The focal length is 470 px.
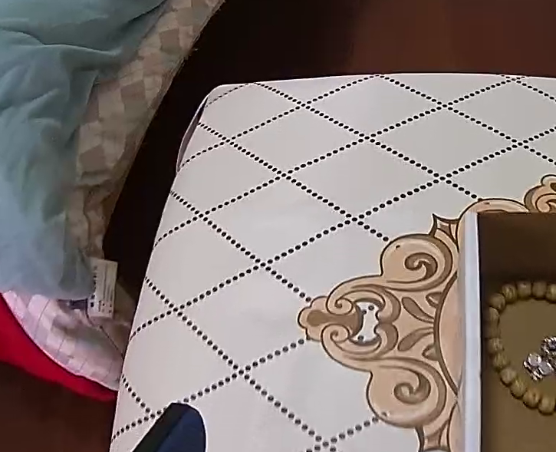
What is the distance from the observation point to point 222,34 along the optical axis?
4.059 feet

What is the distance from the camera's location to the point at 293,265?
0.28 metres

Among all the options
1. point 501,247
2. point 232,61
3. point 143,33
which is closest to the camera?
point 501,247

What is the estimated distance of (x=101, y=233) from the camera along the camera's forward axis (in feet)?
1.43

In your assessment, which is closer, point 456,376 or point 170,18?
point 456,376

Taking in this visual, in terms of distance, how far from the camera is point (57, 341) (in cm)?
39.9

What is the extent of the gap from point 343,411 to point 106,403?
672 mm

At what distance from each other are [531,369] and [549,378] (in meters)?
0.01

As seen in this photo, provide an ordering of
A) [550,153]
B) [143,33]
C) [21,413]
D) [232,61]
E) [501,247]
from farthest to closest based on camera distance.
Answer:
[232,61] > [21,413] > [143,33] > [550,153] > [501,247]

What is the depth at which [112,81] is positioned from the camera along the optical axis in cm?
44.5

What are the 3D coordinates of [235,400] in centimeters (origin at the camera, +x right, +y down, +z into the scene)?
(-2.7, 9.6, 25.1)

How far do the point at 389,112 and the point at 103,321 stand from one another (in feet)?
0.99

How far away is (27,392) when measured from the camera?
2.711 ft

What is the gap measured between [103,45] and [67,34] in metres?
0.05

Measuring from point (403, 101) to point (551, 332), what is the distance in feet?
0.65

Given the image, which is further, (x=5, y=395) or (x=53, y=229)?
(x=5, y=395)

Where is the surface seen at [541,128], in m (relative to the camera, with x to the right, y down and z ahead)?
(0.181, -0.073, 0.289)

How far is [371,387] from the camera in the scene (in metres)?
0.23

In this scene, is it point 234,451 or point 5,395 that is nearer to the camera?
point 234,451

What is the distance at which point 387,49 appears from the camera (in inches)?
40.98

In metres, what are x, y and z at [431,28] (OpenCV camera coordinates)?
(0.353, -0.500, 1.052)

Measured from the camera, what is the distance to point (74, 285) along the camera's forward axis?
359mm

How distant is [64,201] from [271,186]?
16.7cm
